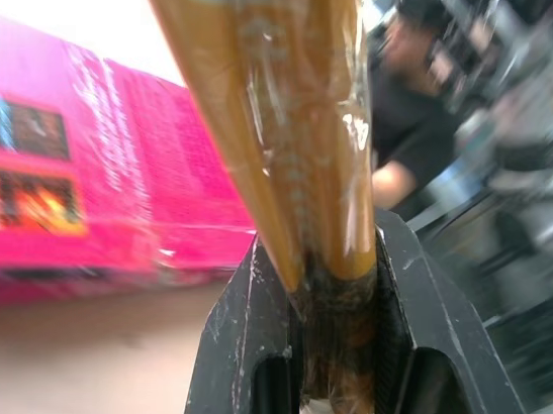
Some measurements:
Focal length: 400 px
### Camera distance of the point at (x=85, y=140)?
A) 5 inches B) 7 inches C) 4 inches
B

### What's the z-distance of the point at (x=17, y=117) from the camera?
A) 3 inches B) 7 inches C) 13 inches D) 2 inches
B

### Camera distance of the point at (x=87, y=54)?
A) 18 inches B) 38 inches C) 81 inches D) 8 inches
D

### Of the point at (x=116, y=279) and the point at (x=298, y=326), which has the smaller depth?
A) the point at (x=116, y=279) B) the point at (x=298, y=326)
B

### I want to know how far the point at (x=116, y=279) is from the point at (x=298, y=326).
A) 5 inches B) 2 inches C) 1 inch D) 3 inches
A

### how far apart the point at (x=87, y=54) and the point at (x=289, y=252)
A) 14 inches B) 8 inches
B

### is the camera less than 6 inches away from the point at (x=403, y=262)
A) No B) Yes
B

